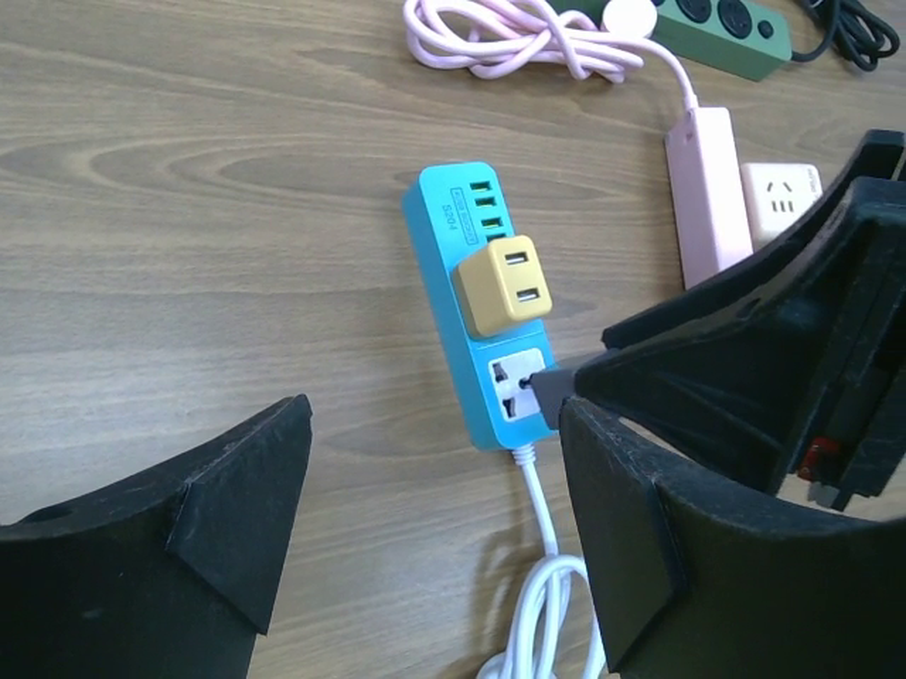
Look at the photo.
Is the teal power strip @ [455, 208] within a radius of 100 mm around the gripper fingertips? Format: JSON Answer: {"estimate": false}
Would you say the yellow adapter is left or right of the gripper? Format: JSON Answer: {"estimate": "right"}
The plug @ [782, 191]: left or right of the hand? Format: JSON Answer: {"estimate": "right"}
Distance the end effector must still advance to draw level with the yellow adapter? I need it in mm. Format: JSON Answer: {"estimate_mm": 98}
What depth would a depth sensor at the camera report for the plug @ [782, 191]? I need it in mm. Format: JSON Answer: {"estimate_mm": 370}
